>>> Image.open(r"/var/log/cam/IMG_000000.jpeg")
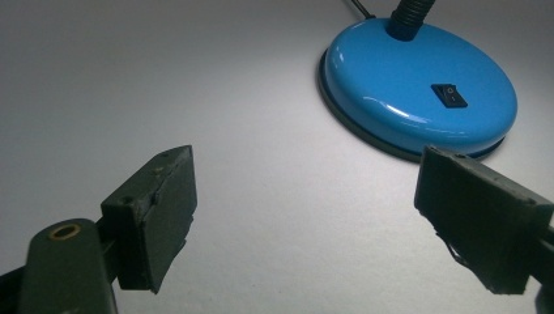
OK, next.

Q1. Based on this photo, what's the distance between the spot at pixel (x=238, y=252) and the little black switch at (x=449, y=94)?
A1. They're about 6.5 inches apart.

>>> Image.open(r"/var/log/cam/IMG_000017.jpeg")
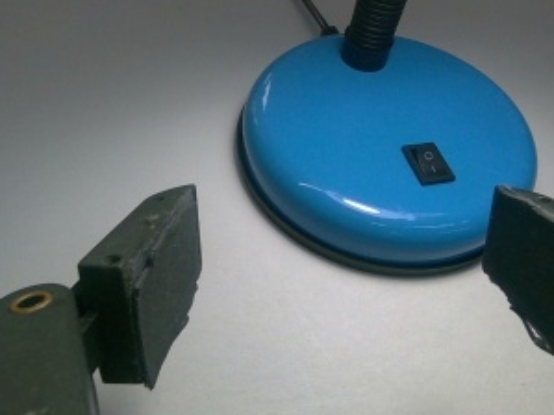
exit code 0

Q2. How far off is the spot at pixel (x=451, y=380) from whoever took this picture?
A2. Depth: 5.3 inches.

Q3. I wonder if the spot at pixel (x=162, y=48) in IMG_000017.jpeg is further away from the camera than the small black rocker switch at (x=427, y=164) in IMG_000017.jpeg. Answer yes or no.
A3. yes

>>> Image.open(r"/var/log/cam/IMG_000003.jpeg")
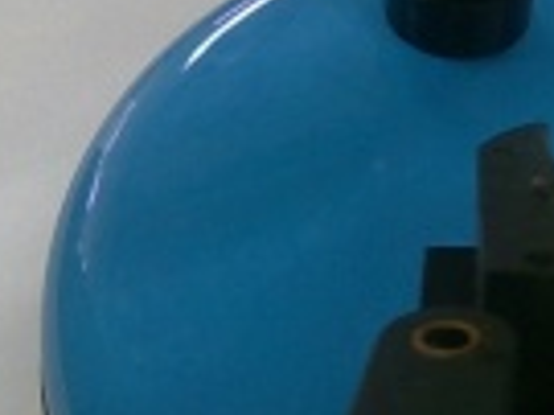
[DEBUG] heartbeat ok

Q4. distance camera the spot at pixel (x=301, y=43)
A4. About 5.7 inches.

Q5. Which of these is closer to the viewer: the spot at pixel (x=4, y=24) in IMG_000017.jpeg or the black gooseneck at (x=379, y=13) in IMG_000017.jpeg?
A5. The black gooseneck at (x=379, y=13) in IMG_000017.jpeg is closest.

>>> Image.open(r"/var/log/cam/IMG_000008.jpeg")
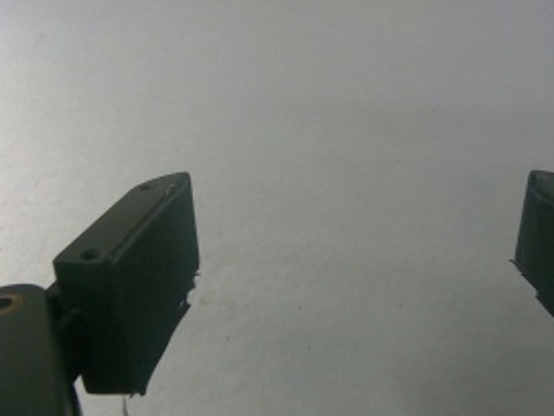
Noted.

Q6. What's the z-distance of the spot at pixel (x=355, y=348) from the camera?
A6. About 4.6 inches.

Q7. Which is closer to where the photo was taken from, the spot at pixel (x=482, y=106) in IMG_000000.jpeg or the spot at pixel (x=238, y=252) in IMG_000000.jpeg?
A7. The spot at pixel (x=238, y=252) in IMG_000000.jpeg is in front.

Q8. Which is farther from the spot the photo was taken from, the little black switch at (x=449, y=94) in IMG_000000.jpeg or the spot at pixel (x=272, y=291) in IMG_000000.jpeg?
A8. The little black switch at (x=449, y=94) in IMG_000000.jpeg, it's more distant.

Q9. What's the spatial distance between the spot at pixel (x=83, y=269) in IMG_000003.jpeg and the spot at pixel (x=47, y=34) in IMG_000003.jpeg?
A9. roughly 3.2 inches

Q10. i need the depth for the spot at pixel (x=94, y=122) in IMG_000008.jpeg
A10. The spot at pixel (x=94, y=122) in IMG_000008.jpeg sits about 6.7 inches away.

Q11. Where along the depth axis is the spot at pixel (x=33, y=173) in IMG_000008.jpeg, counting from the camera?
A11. It's roughly 6.4 inches from the lens.

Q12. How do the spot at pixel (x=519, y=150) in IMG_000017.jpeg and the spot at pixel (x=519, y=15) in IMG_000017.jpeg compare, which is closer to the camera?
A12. Closer: the spot at pixel (x=519, y=150) in IMG_000017.jpeg

